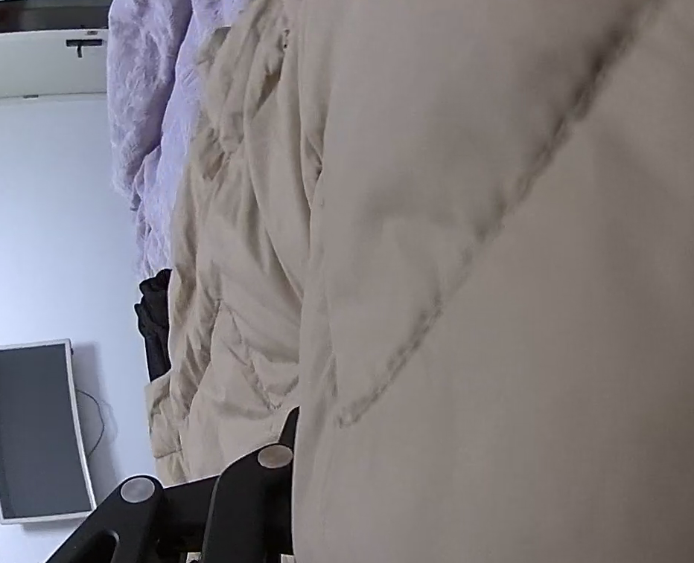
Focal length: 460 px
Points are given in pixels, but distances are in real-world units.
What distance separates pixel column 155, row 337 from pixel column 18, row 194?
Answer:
6.3 feet
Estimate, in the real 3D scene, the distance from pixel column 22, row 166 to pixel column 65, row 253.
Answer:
2.1 feet
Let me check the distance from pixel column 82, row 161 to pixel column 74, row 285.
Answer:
2.5 feet
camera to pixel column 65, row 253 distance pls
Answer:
6.2 feet
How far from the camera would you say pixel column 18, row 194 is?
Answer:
6.2 feet
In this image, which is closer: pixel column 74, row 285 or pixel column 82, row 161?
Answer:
pixel column 74, row 285
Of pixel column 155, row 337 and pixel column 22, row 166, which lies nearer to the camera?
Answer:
pixel column 155, row 337
